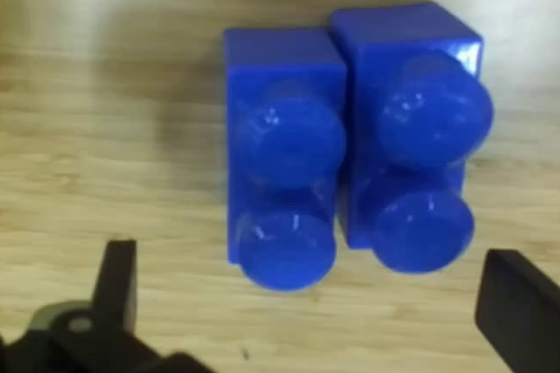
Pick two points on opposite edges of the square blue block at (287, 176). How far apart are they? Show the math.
Physical size ≈ 7.6 cm
Edge pixels: (285, 29), (289, 290)
Size in pixels = √((289 − 285)² + (290 − 29)²) = 261 px
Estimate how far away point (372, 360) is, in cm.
26.6
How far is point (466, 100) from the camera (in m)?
0.142
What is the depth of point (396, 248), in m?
0.163
